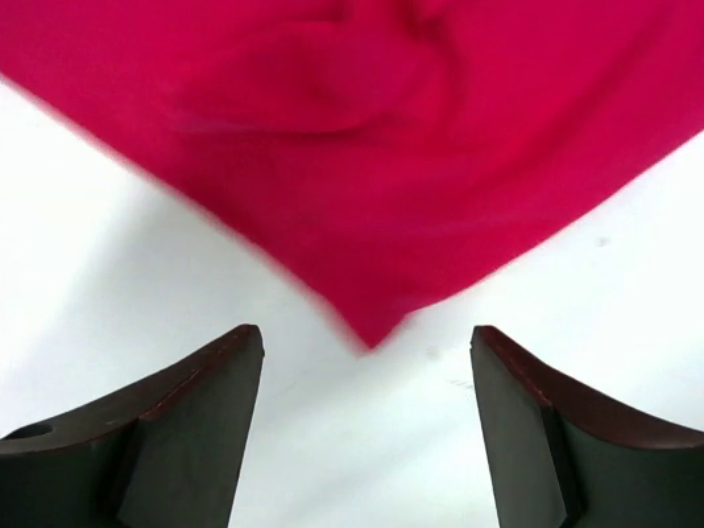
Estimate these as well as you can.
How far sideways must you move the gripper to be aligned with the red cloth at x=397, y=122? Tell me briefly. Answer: Should be 0.4 inches right.
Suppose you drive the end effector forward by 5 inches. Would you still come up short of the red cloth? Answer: no
